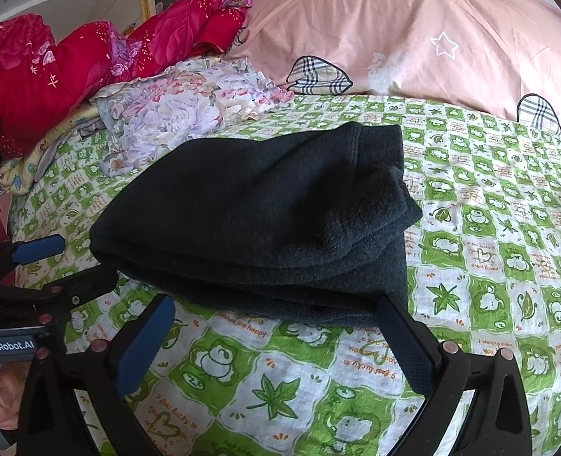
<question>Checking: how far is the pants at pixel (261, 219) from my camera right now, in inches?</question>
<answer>It's 5.4 in away.</answer>
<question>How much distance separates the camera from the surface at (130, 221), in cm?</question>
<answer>That's 14.0 cm.</answer>
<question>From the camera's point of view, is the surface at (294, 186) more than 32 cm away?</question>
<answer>No</answer>
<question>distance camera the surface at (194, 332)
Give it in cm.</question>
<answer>It's 13.4 cm away.</answer>
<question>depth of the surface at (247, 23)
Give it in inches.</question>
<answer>It's 18.6 in away.</answer>
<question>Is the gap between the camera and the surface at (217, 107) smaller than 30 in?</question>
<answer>Yes</answer>
